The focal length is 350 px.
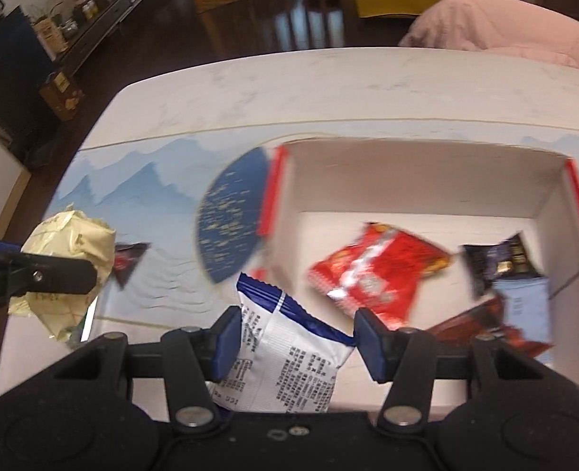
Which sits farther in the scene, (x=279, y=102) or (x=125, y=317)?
(x=279, y=102)

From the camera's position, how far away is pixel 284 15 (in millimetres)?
2187

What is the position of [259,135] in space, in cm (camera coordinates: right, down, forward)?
(-4.2, -13.8, 47.5)

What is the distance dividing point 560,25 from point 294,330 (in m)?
0.81

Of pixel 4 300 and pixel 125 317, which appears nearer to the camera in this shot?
pixel 4 300

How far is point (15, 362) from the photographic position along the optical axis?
0.37 meters

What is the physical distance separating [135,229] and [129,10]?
3.27 meters

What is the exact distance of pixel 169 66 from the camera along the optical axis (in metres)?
2.03

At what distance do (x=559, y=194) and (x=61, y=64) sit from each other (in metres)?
2.78

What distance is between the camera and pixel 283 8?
2.24 m

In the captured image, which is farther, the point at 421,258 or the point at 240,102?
the point at 240,102

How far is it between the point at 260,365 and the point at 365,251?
0.661 ft

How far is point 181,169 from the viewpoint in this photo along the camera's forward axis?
47.3 centimetres

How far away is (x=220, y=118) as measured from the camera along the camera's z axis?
1.676 ft

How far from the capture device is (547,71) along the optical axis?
449 millimetres

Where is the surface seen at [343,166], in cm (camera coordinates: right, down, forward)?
(5.1, -6.4, 32.5)

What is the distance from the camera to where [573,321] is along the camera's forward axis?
0.750 feet
